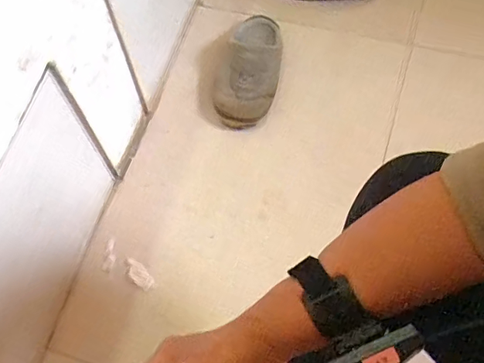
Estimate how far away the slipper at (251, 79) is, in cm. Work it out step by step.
Edges: (260, 15), (235, 128)
Physical size across the line of sight ≈ 22.9 cm
Size in pixels = √((260 − 235)² + (128 − 15)²) = 116 px
Focal length ≈ 460 px
Depth = focal length × physical size ÷ size in pixels = 460 × 22.9 ÷ 116 = 90.8 cm
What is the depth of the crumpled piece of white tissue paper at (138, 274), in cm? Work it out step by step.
Edges: (126, 258), (149, 290)
Physical size across the line of sight ≈ 7.0 cm
Size in pixels = √((149 − 126)² + (290 − 258)²) = 39 px
Depth = focal length × physical size ÷ size in pixels = 460 × 7.0 ÷ 39 = 82.6 cm
